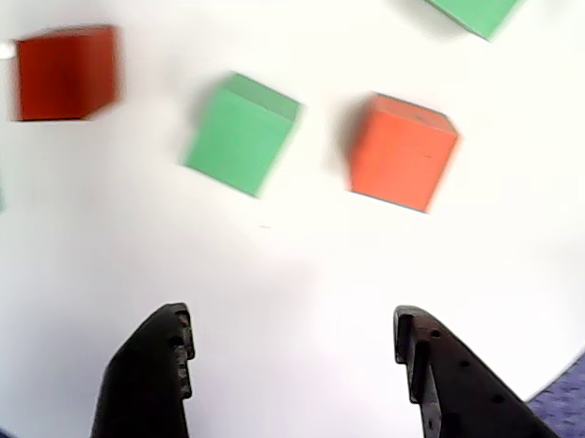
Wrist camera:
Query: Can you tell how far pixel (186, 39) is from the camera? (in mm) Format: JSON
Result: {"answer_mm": 127}
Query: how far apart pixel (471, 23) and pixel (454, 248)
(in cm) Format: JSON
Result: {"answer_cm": 6.6}
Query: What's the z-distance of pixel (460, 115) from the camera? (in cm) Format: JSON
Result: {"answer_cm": 12.9}
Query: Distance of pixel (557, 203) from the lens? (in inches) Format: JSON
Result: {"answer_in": 5.3}
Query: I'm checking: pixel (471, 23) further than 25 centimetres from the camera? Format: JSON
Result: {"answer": false}
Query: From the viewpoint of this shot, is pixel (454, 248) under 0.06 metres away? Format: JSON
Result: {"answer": false}
